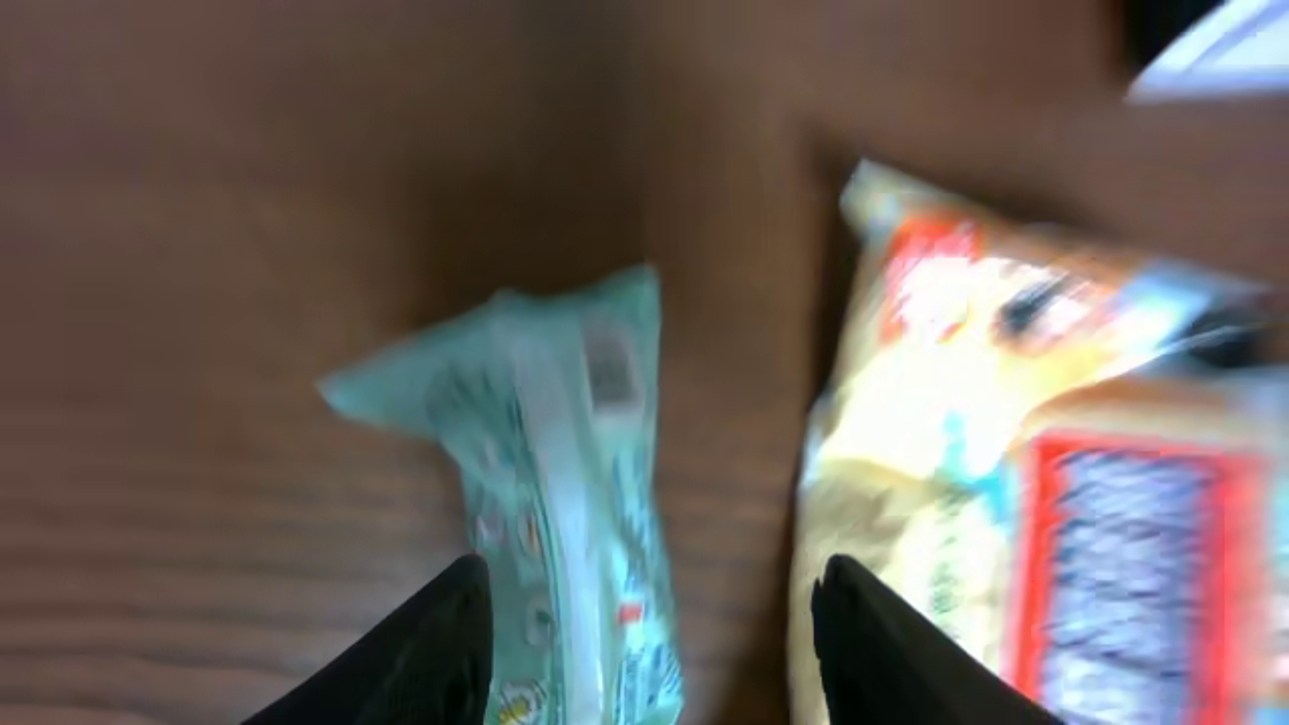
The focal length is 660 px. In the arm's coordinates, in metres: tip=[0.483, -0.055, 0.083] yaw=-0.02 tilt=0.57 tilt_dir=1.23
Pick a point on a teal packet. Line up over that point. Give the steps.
Teal packet: at (575, 484)
Spot straight below the gripper: (600, 537)
Gap right in the image ≈ -0.005 m
Gap up in the image ≈ 0.012 m
Image right, in the arm's axes = (cos(yaw), sin(yaw)) = (cos(-0.02), sin(-0.02)) = (1.000, -0.020)
Image up, in the arm's axes = (-sin(yaw), cos(yaw)) = (0.020, 1.000)
Move = gap right * image right + gap up * image up = -0.005 * (1.000, -0.020) + 0.012 * (0.020, 1.000) = (-0.005, 0.012) m
Target = tip + move = (0.483, -0.055) + (-0.005, 0.012) = (0.478, -0.043) m
Length of the move = sqrt((-0.005)^2 + 0.012^2) = 0.013 m
Lined up before the move (within 0.02 m)? 0.013 < 0.02, so yes
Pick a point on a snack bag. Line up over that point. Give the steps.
Snack bag: at (1028, 464)
Spot straight below the gripper: (600, 537)
Gap right in the image ≈ 0.105 m
Gap up in the image ≈ 0.016 m
Image right, in the arm's axes = (cos(yaw), sin(yaw)) = (cos(-0.02), sin(-0.02)) = (1.000, -0.020)
Image up, in the arm's axes = (-sin(yaw), cos(yaw)) = (0.020, 1.000)
Move = gap right * image right + gap up * image up = 0.105 * (1.000, -0.020) + 0.016 * (0.020, 1.000) = (0.105, 0.014) m
Target = tip + move = (0.483, -0.055) + (0.105, 0.014) = (0.588, -0.041) m
Length of the move = sqrt(0.105^2 + 0.014^2) = 0.106 m
Lined up before the move (within 0.02 m)? 0.106 >= 0.02, so no
